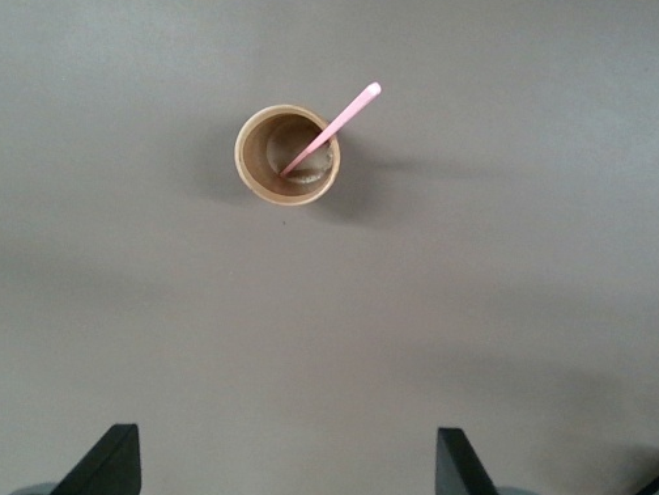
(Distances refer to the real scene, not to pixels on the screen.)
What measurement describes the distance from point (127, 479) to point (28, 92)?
51.6 cm

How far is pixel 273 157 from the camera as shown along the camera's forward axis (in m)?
0.515

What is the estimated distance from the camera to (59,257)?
56.3 cm

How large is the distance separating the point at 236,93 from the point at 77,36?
0.559 feet

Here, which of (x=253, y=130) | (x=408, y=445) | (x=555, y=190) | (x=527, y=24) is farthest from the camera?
(x=408, y=445)

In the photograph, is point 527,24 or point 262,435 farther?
point 262,435

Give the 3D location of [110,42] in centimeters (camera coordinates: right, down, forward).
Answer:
(-22.2, -20.7, 51.1)

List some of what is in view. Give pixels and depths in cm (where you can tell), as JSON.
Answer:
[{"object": "tan cup", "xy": [287, 156]}, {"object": "chopstick", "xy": [336, 126], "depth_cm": 36.9}]

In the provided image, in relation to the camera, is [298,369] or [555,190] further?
[298,369]

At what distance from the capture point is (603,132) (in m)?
0.509

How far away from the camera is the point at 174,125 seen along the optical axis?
0.526m

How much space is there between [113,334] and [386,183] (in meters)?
0.355

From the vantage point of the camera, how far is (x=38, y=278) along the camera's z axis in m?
0.570

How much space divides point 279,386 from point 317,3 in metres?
0.412

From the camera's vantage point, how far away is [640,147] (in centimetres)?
51.0

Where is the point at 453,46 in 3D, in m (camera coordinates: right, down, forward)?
(0.121, -0.197, 0.498)

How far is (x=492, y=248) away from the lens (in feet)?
1.768

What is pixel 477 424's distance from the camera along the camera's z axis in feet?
1.917
